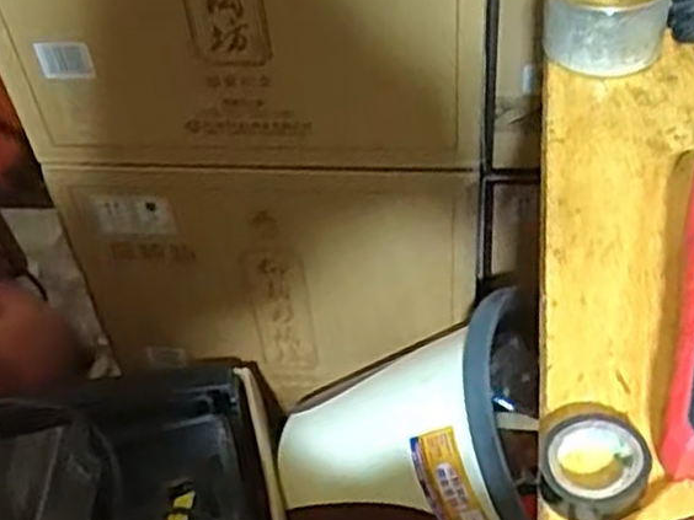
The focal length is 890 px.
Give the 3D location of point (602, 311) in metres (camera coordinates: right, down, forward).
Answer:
(0.133, 0.027, 0.456)

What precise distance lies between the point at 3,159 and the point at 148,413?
1.932 feet

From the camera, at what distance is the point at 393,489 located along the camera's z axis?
30.39 inches

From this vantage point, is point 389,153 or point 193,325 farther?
point 193,325

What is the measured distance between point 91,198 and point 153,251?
0.079 meters

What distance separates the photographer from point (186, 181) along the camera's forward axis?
0.779 meters

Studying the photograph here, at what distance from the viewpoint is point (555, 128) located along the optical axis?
1.847ft

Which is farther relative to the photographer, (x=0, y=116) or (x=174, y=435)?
(x=0, y=116)

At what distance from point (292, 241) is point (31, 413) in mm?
267

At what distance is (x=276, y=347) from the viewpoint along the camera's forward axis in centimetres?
93.2

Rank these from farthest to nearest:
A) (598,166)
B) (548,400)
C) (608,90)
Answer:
(608,90), (598,166), (548,400)

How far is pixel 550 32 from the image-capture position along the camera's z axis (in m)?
0.606

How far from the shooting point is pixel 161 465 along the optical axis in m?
0.795

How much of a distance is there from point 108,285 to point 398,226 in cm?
30.0

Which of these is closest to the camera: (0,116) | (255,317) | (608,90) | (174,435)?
(608,90)

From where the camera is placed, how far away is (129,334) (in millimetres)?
943

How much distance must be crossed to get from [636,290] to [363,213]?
0.355 metres

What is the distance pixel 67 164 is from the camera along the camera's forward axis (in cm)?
77.7

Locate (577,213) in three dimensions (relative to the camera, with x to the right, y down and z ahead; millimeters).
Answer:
(134, -27, 511)

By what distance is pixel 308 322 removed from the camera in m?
0.903

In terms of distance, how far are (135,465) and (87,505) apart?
0.166ft

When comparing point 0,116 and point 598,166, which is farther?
point 0,116

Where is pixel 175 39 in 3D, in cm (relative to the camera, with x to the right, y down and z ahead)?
(-12.8, -16.5, 68.3)
